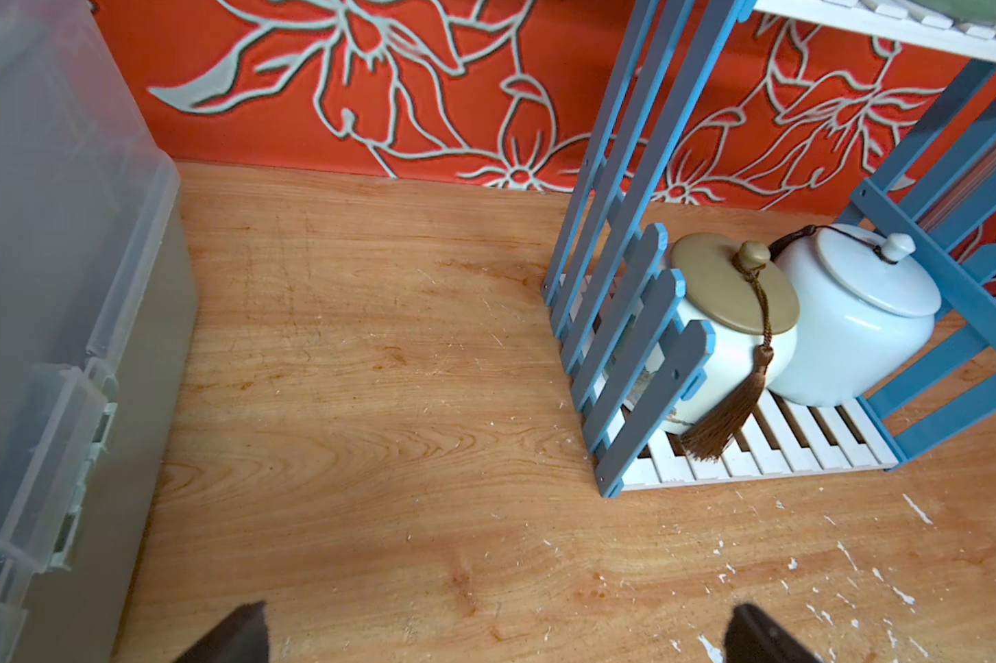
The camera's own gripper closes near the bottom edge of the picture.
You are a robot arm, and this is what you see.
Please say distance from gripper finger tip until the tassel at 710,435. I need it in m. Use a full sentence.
The distance from the fingertips to the tassel at 710,435 is 0.295 meters.
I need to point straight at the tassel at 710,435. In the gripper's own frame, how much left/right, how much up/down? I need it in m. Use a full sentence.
The alignment correction needed for the tassel at 710,435 in the gripper's frame is 0.162 meters to the right and 0.111 meters down.
